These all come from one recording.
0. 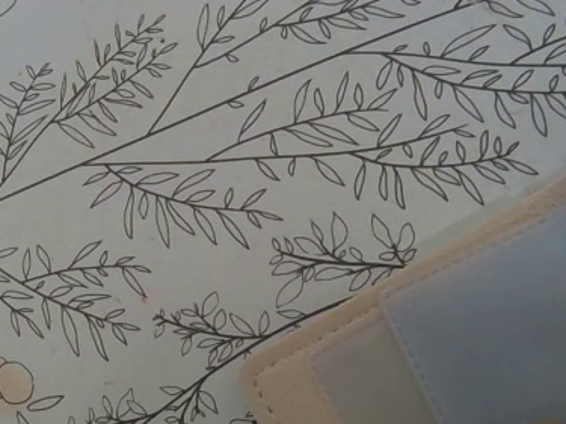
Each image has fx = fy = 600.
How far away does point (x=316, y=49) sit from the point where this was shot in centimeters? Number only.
11.7
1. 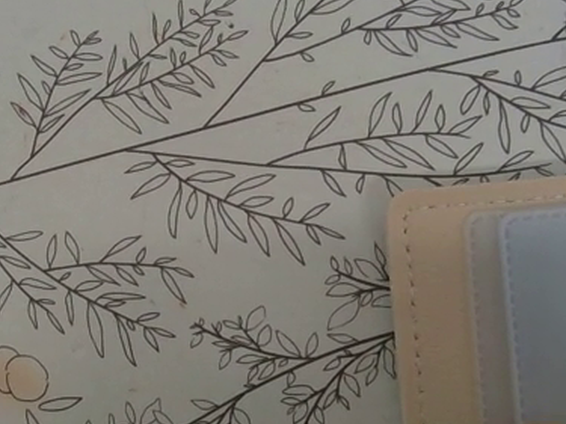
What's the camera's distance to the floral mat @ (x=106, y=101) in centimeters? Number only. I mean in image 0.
12.3
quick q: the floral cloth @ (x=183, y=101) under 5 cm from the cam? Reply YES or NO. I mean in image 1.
NO.
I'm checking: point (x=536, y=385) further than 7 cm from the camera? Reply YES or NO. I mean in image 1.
YES.
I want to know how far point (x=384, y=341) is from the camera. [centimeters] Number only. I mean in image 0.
11.0
